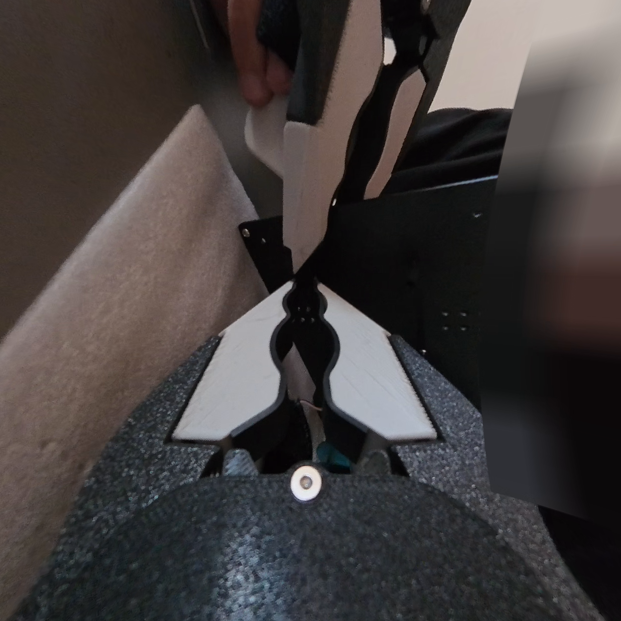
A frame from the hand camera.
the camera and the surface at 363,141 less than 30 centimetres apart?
yes
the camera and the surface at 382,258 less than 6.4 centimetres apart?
no
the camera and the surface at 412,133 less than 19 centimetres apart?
yes
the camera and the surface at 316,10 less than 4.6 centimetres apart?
no
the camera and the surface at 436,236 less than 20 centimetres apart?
yes
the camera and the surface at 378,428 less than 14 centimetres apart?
yes
